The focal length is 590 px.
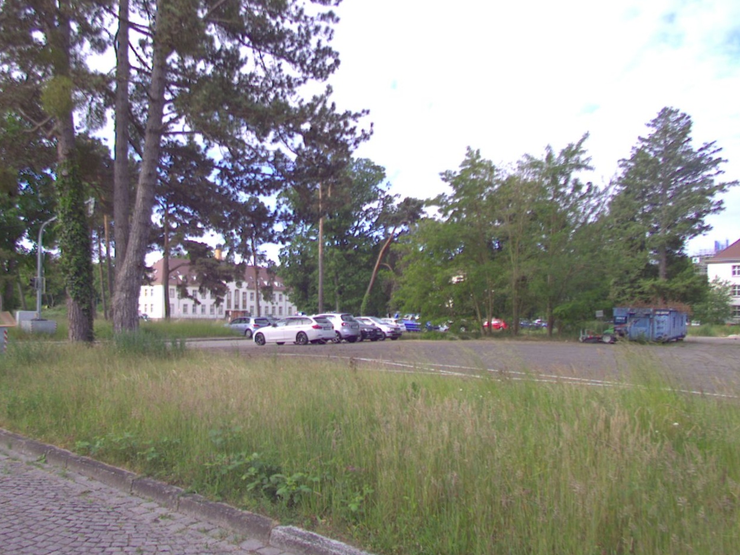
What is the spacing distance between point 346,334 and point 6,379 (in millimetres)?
21604

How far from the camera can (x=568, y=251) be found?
29.5 meters

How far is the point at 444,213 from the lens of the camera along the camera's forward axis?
3294 centimetres

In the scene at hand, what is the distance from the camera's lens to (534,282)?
112ft

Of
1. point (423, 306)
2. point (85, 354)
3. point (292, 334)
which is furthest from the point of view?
point (423, 306)

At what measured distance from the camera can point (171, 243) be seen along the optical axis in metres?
43.6

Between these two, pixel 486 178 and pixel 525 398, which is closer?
pixel 525 398

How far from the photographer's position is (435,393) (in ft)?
27.3

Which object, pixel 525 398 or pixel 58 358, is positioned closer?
pixel 525 398

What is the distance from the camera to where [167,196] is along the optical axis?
21.9m

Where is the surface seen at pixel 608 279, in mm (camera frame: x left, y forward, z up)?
(-12135, 32267, -154)

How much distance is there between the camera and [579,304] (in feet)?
98.8

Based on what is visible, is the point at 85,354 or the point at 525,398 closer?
the point at 525,398

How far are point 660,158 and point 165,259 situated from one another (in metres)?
69.0

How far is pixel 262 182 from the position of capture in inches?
836

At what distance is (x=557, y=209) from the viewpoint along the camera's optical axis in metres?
30.9

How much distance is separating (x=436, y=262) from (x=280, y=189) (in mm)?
13779

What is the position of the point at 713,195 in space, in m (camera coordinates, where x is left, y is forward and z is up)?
(-43.05, 81.38, 10.02)

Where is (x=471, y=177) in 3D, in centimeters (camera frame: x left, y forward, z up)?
(-557, 3426, 540)

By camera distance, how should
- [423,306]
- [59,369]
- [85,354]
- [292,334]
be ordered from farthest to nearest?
[423,306] > [292,334] > [85,354] > [59,369]

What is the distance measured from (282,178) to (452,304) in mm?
18328

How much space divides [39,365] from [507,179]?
26.5 meters

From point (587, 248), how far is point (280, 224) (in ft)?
51.8
